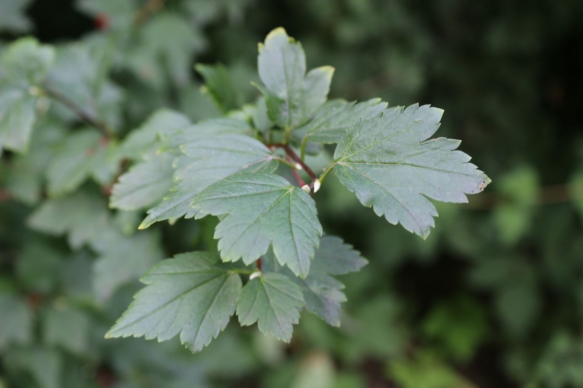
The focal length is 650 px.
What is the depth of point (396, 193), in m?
0.156
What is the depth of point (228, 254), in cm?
14.9
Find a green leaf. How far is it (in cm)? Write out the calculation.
Pixel: (405, 167)
Edges: (339, 143), (478, 192)
Size in pixels = √((478 − 339)² + (192 − 143)²) = 147 px
Physical size ≈ 3.6 cm
Depth = focal length × physical size ÷ size in pixels = 650 × 3.6 ÷ 147 = 15.9 cm
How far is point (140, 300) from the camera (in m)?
0.160
